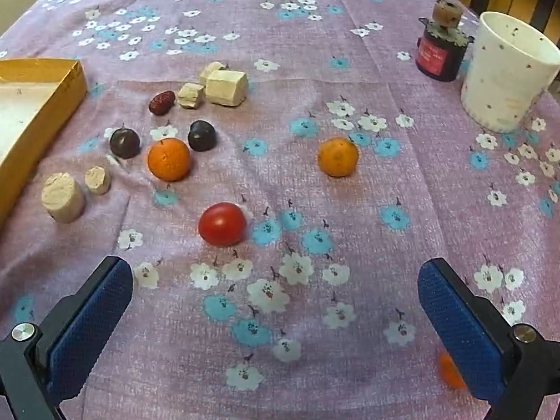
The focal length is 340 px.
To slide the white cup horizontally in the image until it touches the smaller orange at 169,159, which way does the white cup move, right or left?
left
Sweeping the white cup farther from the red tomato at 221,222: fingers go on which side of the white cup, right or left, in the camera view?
left
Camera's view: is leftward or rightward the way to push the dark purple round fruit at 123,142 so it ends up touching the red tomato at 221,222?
rightward
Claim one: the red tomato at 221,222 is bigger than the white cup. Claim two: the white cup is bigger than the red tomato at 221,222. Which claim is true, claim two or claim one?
claim two
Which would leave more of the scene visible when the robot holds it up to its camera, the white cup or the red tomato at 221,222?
the red tomato
